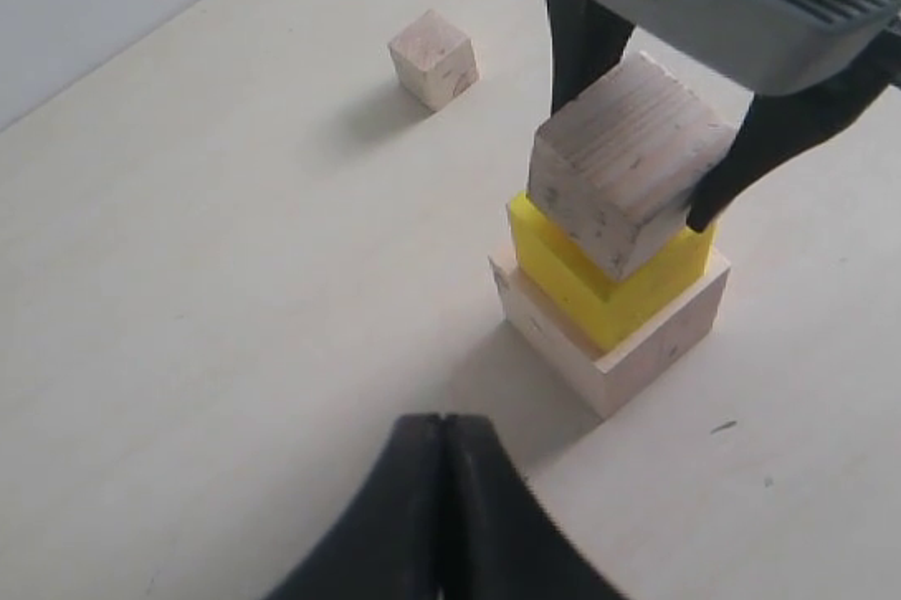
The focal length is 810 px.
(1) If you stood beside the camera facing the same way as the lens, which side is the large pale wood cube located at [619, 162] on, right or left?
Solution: Right.
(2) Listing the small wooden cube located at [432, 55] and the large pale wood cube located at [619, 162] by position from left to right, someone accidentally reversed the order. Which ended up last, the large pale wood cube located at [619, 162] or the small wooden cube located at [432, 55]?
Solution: The small wooden cube.
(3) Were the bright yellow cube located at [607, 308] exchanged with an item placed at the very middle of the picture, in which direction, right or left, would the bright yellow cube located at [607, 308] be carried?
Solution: Left.
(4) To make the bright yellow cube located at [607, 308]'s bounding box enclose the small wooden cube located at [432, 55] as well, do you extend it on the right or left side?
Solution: Left.
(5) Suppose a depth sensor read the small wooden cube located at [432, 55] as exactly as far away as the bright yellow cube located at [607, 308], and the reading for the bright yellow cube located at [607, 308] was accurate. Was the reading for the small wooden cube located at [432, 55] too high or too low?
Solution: Too low.
